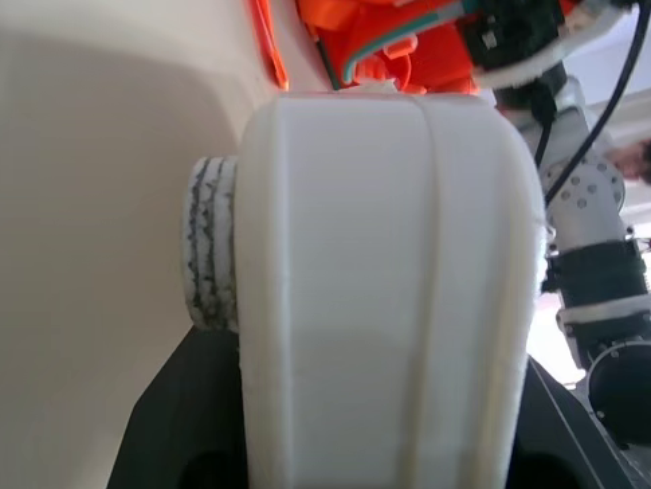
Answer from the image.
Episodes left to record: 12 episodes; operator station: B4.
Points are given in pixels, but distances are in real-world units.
Query: How far is pixel [189, 243] away from pixel [399, 35]? No need to be exact.
Result: ~28 centimeters
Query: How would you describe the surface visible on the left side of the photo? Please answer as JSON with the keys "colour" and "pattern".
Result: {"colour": "off-white", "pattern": "plain"}
Query: Say how far the spot at [383, 332] is from pixel [189, 296]. No need to be exact.
Result: ~2 centimeters
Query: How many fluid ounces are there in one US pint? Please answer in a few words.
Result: 16 US fluid ounces
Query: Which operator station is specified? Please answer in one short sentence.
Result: The operator station is B4.
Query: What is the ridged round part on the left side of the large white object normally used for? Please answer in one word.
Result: Sealing
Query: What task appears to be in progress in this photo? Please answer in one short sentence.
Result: A robotic gripper appears to be holding a white plastic container.
Query: Does pixel [423, 281] appear deeper in the image than pixel [399, 35]?
Result: no
